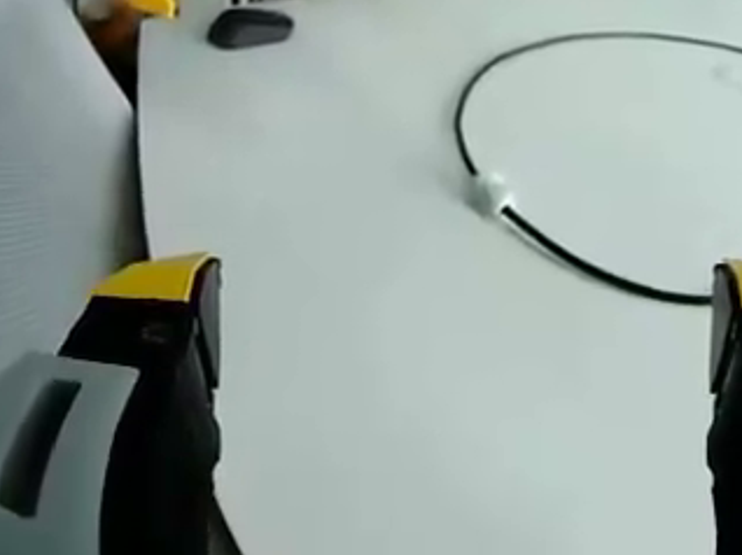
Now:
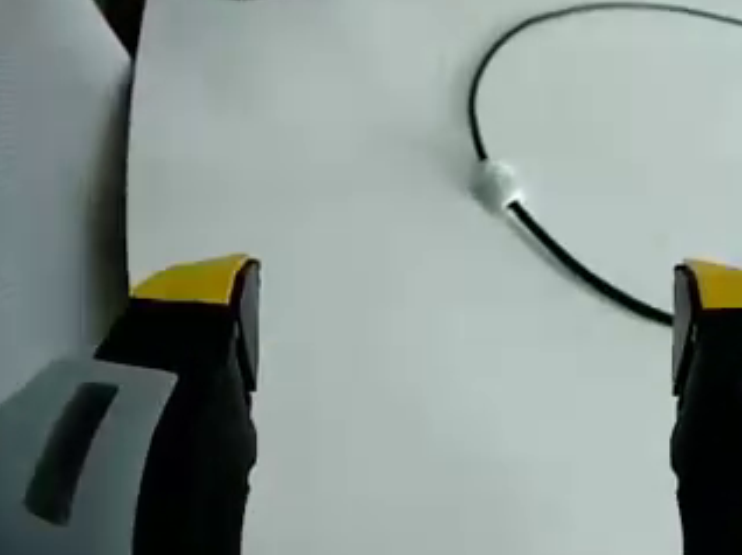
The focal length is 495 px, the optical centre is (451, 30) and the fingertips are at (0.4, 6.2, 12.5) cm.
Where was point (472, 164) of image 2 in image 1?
[464, 179]
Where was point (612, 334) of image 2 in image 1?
[612, 320]
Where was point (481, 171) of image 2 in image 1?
[473, 184]
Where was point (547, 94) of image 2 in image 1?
[528, 116]
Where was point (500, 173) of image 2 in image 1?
[490, 184]
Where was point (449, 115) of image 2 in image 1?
[438, 139]
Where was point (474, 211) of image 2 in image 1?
[469, 218]
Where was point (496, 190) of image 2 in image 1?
[488, 199]
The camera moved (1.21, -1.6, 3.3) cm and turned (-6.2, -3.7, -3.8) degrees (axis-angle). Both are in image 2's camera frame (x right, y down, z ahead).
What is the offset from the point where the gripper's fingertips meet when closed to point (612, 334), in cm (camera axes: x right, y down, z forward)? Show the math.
Match in image 1: (612, 320)
Lens distortion: too large to triangulate
Estimated depth ≈ 19.5 cm
Right of the camera ≈ 7.7 cm
Down from the camera ≈ 14.6 cm
From the fingertips = (right, down, depth) - fingertips = (7.7, 14.6, 19.5) - (0.4, 6.2, 12.5) = (7.3, 8.4, 7.0) cm
Between the fingers? no
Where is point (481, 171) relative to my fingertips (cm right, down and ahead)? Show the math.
Match in image 1: (473, 184)
Lens distortion: small
With the camera's turn undone = (473, 184) rotated by (6.2, 3.7, 3.8) degrees = (496, 130)
Disparity in y = 130 - 171 = -41 px
Pixels from centre = 130 - 30 = 100 px
Depth = (focal length * move down - pixels from centre * move ahead) / disparity = (495 * (-1.6) - 100 * 3.3) / (-41) = (-792 - 330) / (-41) = -1122 / (-41) = 27.4 cm
Right of the camera ≈ 1.7 cm
Down from the camera ≈ 8.0 cm
From the fingertips = (right, down, depth) - fingertips = (1.7, 8.0, 27.4) - (0.4, 6.2, 12.5) = (1.3, 1.8, 14.9) cm
Between the fingers? no
